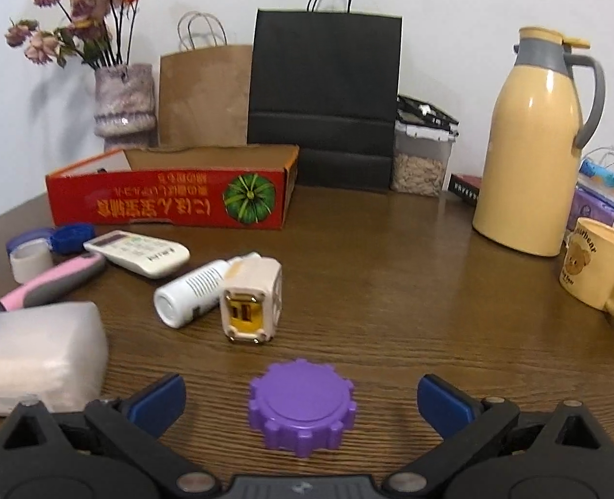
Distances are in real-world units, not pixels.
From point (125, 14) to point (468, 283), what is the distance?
855 millimetres

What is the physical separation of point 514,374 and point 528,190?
11.02 inches

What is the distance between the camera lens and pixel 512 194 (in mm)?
401

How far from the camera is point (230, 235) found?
1.253ft

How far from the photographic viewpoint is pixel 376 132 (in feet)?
1.898

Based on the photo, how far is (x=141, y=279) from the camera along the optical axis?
0.931ft

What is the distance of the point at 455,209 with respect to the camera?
0.562 metres

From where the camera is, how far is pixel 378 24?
1.679 ft

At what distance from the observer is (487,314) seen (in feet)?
0.876

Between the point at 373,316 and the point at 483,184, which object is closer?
the point at 373,316

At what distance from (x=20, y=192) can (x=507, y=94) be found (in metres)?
1.174

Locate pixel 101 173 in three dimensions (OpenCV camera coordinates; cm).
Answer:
(-24.2, -9.7, 37.3)

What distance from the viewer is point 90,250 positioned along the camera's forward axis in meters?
0.314

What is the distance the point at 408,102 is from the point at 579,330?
465 mm

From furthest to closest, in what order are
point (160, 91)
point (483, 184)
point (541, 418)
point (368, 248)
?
point (160, 91), point (483, 184), point (368, 248), point (541, 418)

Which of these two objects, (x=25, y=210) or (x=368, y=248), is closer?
(x=368, y=248)

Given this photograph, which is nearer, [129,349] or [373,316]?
[129,349]

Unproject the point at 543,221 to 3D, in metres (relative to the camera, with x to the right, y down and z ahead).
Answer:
(0.301, -0.044, 0.388)

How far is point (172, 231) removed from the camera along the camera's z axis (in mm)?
390

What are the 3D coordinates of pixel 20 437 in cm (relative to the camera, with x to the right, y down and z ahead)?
(-7.0, 4.3, 5.7)

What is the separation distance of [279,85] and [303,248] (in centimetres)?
34.9

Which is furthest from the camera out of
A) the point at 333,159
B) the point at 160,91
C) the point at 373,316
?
the point at 160,91

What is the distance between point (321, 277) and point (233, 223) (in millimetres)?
144
